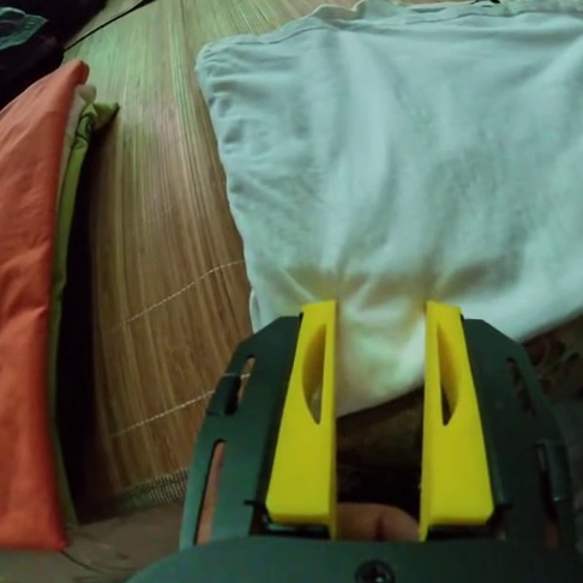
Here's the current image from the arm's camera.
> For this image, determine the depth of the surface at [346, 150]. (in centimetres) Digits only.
24.0
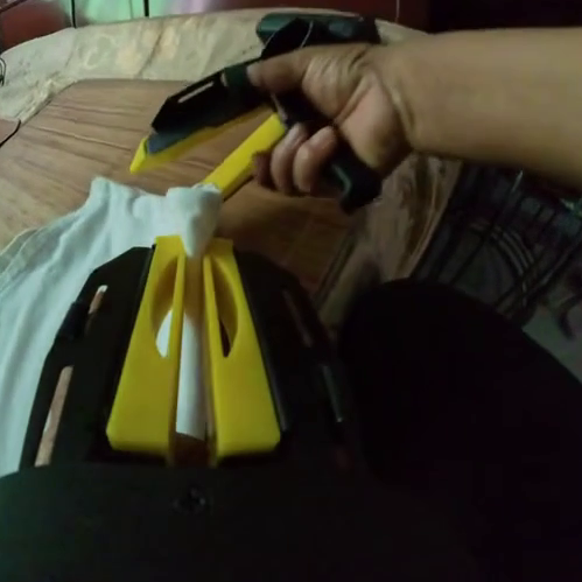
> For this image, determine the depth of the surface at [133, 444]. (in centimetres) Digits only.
5.9
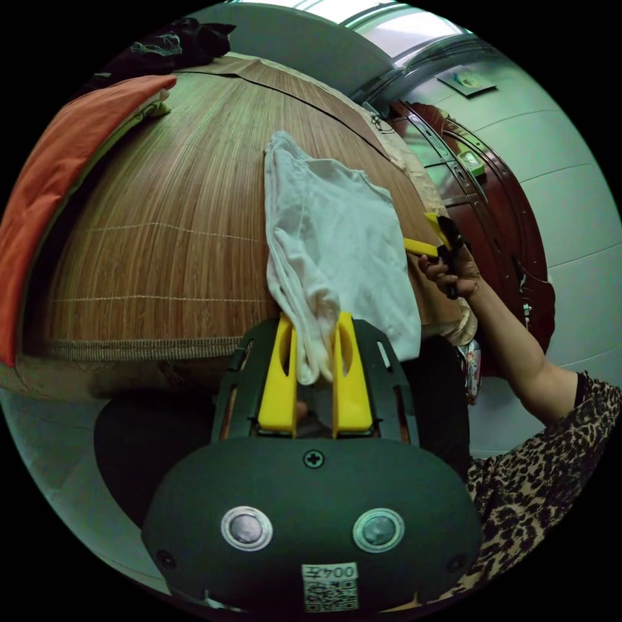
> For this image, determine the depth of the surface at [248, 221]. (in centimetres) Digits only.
20.3
